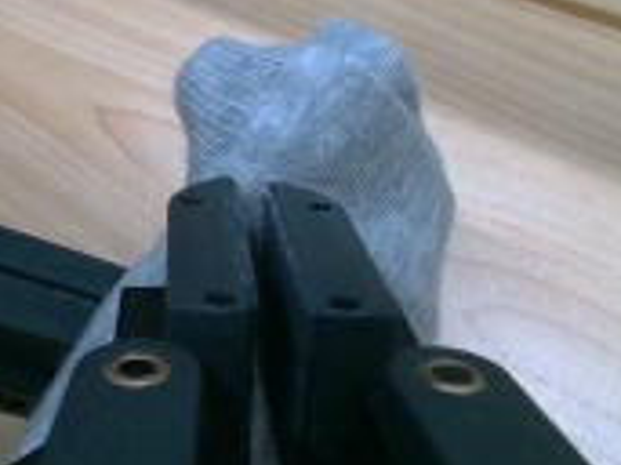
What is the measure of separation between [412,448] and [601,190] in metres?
0.111

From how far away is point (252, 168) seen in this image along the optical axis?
96mm

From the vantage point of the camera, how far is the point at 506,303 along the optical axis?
14.8cm

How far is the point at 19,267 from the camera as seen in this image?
0.371ft

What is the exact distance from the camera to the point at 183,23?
20.2 cm

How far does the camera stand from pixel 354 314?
2.86 inches

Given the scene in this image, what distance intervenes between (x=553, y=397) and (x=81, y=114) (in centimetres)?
11.9

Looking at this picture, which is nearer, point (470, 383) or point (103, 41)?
point (470, 383)

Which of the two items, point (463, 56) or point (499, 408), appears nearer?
point (499, 408)

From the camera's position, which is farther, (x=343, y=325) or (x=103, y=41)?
(x=103, y=41)

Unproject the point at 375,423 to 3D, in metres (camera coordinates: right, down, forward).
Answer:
(0.005, 0.017, 0.071)

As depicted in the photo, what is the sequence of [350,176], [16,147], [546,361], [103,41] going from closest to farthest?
[350,176] < [546,361] < [16,147] < [103,41]

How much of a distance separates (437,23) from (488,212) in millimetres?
58

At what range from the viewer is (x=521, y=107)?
0.177 metres

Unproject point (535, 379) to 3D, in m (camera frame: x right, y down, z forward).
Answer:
(0.037, 0.024, 0.139)

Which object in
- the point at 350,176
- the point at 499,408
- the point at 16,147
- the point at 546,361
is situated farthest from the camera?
the point at 16,147

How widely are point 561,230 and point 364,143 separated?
0.234ft

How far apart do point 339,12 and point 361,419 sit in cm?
14.4

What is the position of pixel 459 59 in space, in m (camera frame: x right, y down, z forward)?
(0.033, -0.039, 0.187)

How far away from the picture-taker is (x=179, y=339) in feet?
0.242

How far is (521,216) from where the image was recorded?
0.524 feet

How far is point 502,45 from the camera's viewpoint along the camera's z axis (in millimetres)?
189

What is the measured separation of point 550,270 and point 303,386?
89 millimetres
